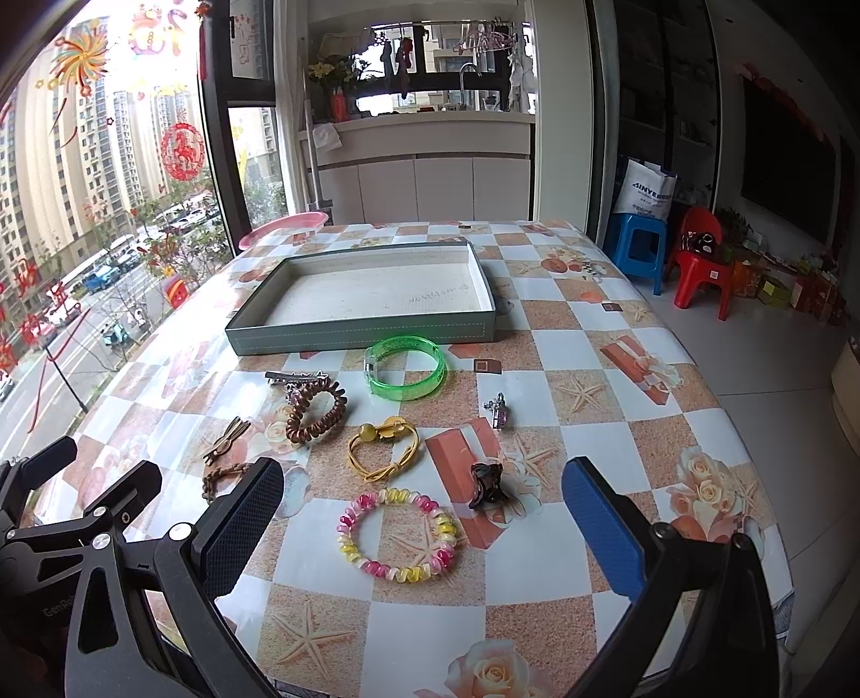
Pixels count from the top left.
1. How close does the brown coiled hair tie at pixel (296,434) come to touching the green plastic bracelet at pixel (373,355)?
2.2 cm
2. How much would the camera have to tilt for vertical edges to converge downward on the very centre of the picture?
53 deg
